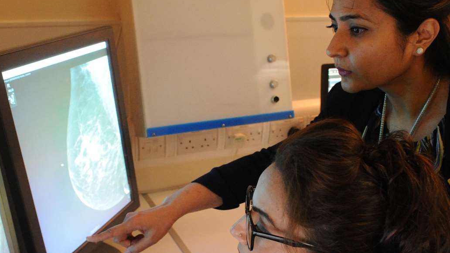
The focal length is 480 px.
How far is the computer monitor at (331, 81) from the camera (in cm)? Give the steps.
Endpoints: (323, 64), (323, 99)
Actual span ≈ 12.5 cm
Apparent span = 99 − 64 = 35 px
Depth = focal length × actual span ÷ apparent span = 480 × 12.5 ÷ 35 = 171.4 cm
